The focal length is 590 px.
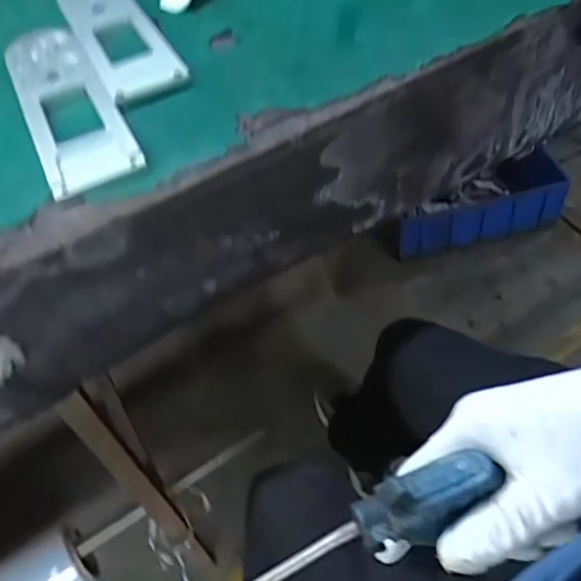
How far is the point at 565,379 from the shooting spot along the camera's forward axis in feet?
1.01

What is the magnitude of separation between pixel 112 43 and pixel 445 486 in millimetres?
536

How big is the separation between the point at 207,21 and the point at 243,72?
0.08 metres

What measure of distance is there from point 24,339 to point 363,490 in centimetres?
67.6

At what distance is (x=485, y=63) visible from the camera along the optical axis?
0.56 m

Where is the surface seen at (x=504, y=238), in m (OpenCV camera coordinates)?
(0.475, -0.116, 1.300)

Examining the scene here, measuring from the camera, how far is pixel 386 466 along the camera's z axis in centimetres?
96.8

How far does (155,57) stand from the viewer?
0.57 metres

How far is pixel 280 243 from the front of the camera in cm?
60.2

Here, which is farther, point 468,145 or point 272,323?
point 272,323

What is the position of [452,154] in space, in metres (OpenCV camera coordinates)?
(0.174, -0.147, 0.628)

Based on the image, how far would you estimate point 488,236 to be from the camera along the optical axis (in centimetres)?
129.0

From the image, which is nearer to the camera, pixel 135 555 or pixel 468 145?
pixel 468 145

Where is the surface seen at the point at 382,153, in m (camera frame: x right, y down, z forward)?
(0.093, -0.139, 0.592)

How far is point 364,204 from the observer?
61.7 centimetres

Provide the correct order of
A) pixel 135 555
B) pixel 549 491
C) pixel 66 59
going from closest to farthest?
pixel 549 491
pixel 66 59
pixel 135 555

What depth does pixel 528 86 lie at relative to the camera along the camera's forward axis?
0.61 meters

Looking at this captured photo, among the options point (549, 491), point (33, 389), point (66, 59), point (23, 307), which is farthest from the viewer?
point (66, 59)

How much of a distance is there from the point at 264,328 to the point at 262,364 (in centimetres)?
7.6

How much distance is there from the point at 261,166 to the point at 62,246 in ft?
0.57

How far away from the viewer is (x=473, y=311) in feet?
4.15

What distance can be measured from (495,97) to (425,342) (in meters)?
0.26

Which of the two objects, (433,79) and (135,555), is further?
(135,555)
